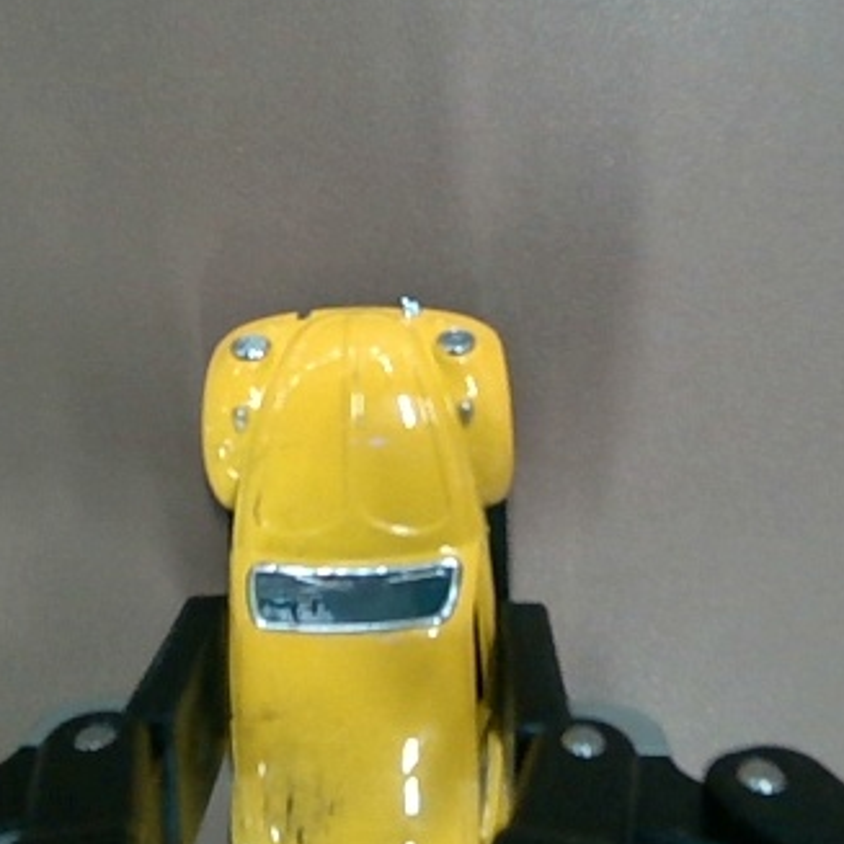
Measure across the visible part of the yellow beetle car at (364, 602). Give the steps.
Physical size ≈ 3.8 cm
Endpoints: (231, 602), (496, 602)
Apparent size = 496 − 231 = 265 px
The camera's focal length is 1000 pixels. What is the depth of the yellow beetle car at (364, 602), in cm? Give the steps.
Distance = focal length × physical size ÷ apparent size = 1000 × 3.8 ÷ 265 = 14.3 cm
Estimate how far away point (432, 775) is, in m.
0.138
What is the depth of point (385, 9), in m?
0.164
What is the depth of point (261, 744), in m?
0.136
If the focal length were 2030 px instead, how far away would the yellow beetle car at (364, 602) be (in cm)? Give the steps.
Distance = focal length × physical size ÷ apparent size = 2030 × 3.8 ÷ 265 = 29.1 cm
